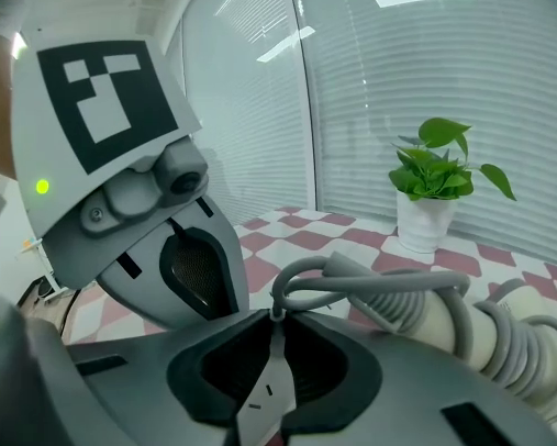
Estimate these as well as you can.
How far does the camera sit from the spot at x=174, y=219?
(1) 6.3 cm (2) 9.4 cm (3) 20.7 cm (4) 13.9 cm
2
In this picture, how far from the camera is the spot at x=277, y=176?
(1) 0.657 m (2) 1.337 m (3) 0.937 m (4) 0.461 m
1
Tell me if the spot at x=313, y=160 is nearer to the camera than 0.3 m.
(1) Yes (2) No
2
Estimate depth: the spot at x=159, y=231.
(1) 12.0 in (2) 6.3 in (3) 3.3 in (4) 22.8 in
3
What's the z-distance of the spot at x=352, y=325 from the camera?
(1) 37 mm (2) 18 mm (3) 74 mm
3
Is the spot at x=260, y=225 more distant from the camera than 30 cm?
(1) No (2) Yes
2
